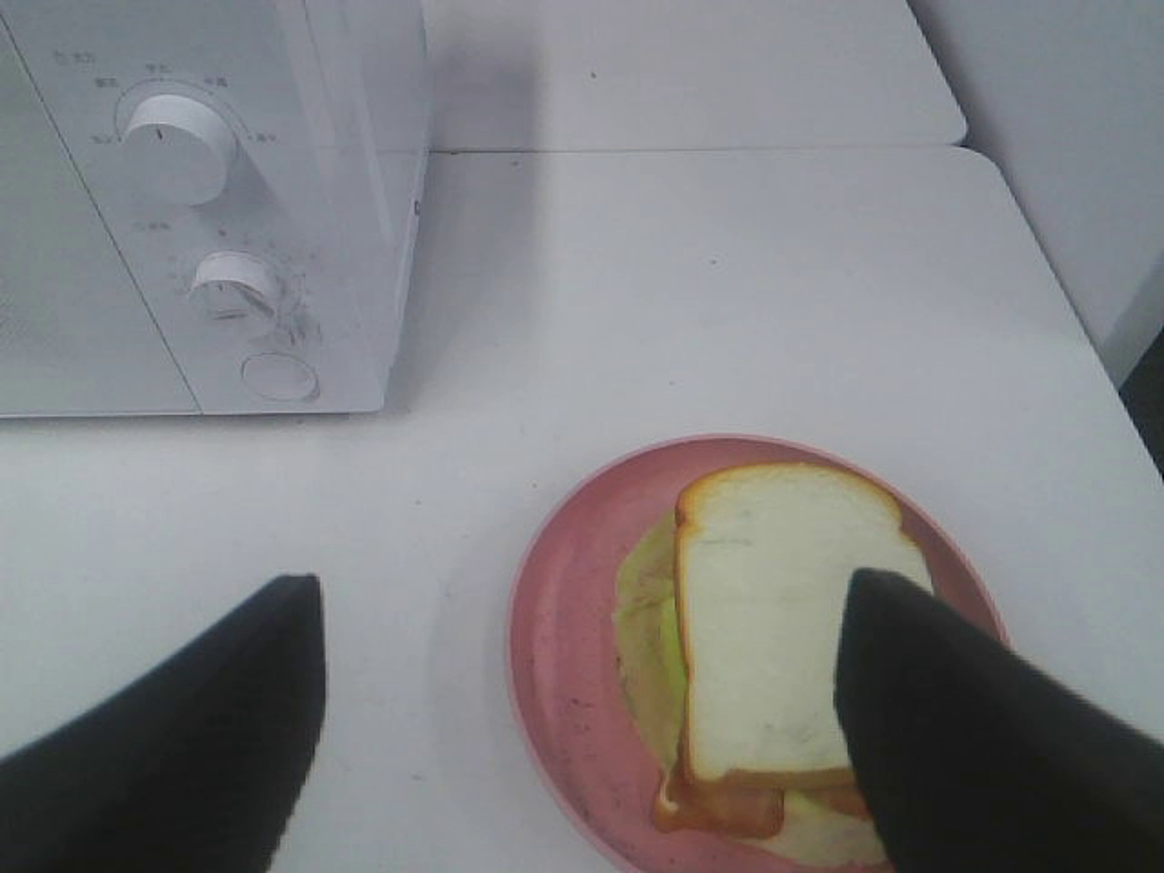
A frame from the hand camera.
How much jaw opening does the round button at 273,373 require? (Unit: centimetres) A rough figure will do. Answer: about 4 centimetres
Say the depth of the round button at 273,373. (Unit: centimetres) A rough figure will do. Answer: about 44 centimetres
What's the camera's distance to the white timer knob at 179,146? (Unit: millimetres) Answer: about 324 millimetres
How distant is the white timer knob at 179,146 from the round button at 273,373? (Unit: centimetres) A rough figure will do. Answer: about 14 centimetres
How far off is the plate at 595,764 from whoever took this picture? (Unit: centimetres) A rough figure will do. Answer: about 37 centimetres
